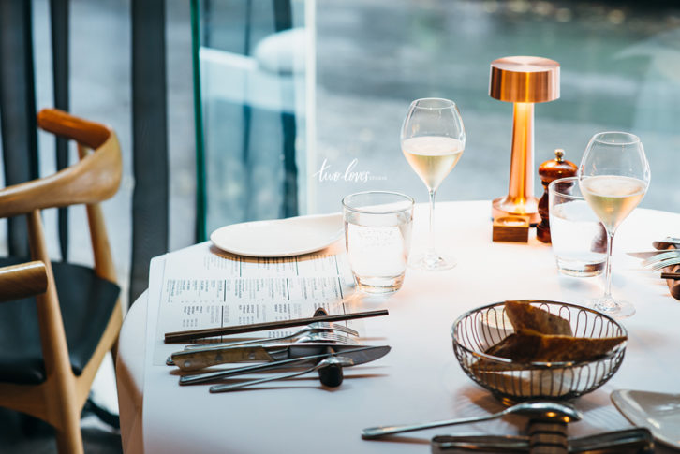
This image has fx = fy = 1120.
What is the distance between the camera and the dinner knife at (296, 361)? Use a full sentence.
The dinner knife at (296, 361) is at a depth of 3.8 feet.
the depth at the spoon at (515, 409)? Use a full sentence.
The distance from the camera to the spoon at (515, 409) comes out to 3.4 feet.
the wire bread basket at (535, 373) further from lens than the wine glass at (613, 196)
No
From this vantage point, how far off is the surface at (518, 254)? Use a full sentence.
The range from the camera to the surface at (518, 254) is 4.7 feet.
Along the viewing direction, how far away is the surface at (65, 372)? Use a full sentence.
From the look of it, the surface at (65, 372) is 5.2 feet from the camera.
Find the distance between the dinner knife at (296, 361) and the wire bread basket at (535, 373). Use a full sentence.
Measured point to point, the dinner knife at (296, 361) and the wire bread basket at (535, 373) are 0.8 feet apart.
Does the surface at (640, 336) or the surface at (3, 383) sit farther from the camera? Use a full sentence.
For the surface at (640, 336) versus the surface at (3, 383), the deeper object is the surface at (3, 383).
